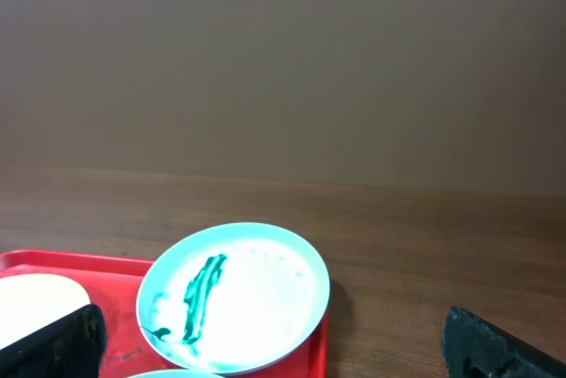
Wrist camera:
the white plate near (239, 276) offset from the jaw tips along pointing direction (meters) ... 0.23
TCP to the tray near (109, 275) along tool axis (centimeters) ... 26
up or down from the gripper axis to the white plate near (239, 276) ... down
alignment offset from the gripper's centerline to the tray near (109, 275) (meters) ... 0.19 to the left and 0.18 down
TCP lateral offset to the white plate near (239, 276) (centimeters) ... 4 to the left
